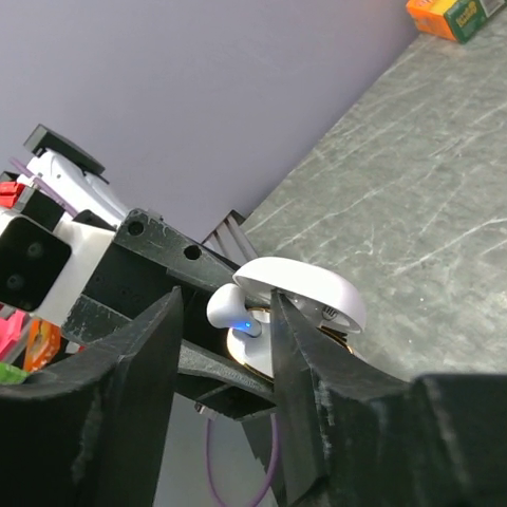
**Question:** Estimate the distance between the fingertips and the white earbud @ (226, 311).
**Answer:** 0.5 centimeters

